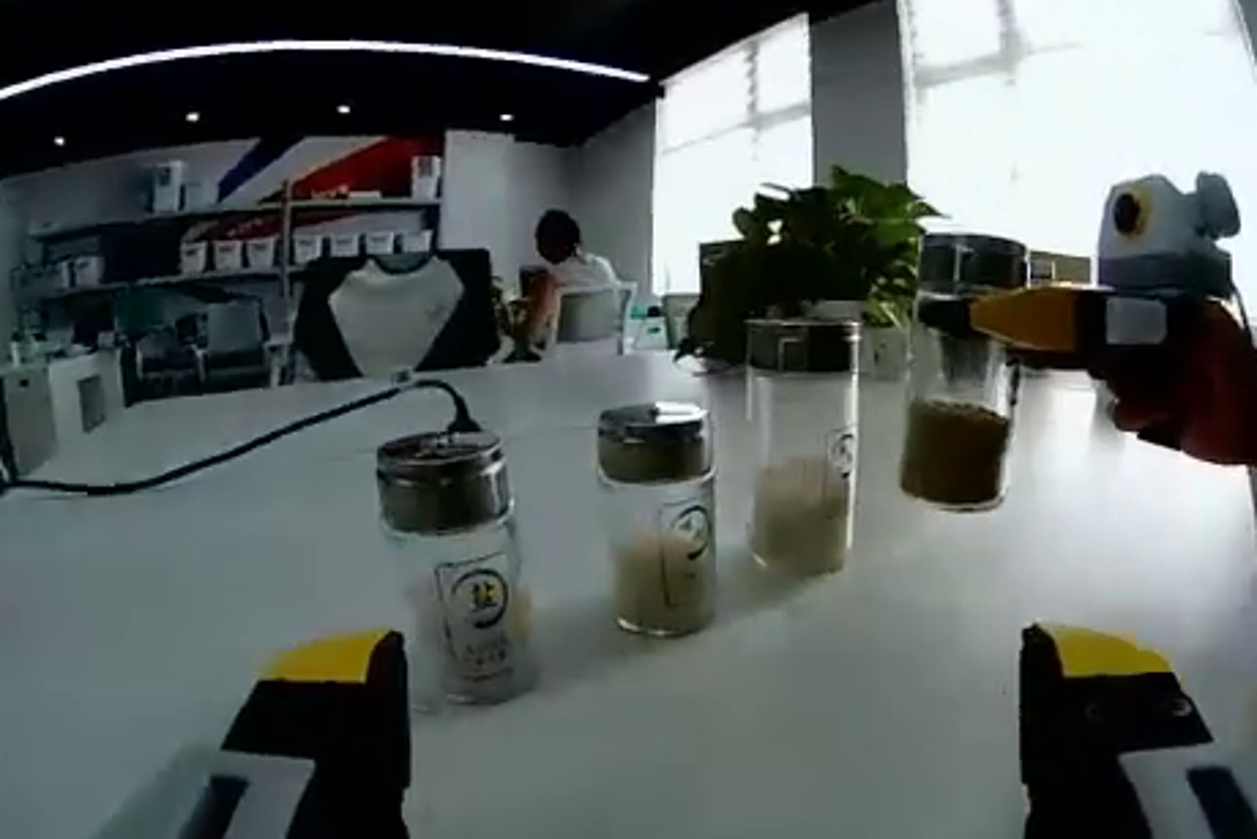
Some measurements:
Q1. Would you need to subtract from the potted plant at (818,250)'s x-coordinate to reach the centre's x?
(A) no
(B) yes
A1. B

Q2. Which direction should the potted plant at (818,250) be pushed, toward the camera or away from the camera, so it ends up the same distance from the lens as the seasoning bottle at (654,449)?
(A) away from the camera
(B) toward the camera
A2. B

